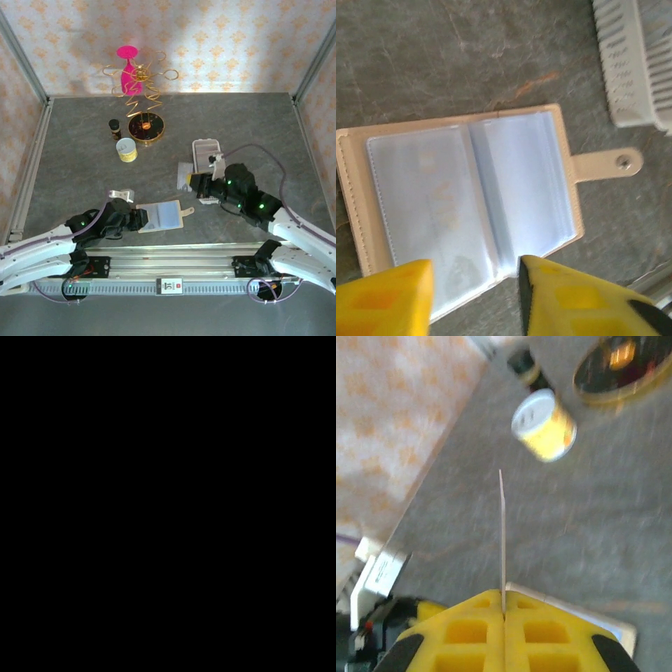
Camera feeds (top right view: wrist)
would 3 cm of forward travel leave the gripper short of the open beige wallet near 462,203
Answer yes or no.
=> yes
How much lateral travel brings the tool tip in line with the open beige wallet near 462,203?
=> 0.8 cm to the left
